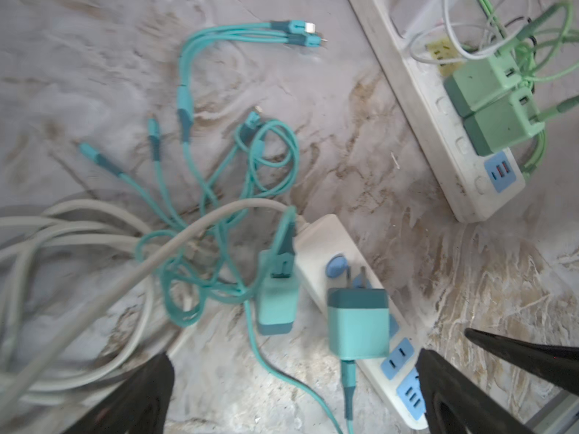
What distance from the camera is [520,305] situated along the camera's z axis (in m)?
0.28

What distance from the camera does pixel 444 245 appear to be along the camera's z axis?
263mm

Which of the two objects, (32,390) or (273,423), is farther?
(273,423)

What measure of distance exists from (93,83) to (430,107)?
29.3 cm

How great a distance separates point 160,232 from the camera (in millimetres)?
170

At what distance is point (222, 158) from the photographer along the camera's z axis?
0.712 feet

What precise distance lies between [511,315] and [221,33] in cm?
41.1

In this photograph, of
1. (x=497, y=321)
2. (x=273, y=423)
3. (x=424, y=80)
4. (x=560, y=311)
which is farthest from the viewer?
(x=560, y=311)

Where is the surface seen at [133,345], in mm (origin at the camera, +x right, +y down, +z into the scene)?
(-112, 87, 180)

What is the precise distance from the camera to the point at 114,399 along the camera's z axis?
0.07 metres

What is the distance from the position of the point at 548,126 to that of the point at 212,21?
0.43 metres

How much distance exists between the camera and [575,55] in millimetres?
360

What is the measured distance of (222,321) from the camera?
0.660 feet

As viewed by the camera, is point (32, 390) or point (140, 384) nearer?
point (140, 384)

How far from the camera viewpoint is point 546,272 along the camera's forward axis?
297 millimetres

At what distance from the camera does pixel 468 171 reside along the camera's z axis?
0.24 meters

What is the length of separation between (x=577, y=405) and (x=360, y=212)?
0.35 metres

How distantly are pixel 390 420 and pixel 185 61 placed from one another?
1.157 ft

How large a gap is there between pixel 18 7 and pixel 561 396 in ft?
2.08

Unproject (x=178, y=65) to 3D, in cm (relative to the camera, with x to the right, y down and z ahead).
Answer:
(-9.4, -12.0, 21.6)

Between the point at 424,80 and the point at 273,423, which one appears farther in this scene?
the point at 424,80

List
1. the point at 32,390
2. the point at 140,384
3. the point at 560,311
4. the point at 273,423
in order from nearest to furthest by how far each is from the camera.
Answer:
the point at 140,384, the point at 32,390, the point at 273,423, the point at 560,311

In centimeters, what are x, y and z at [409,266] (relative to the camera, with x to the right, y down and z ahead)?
(12.3, 4.8, 24.9)
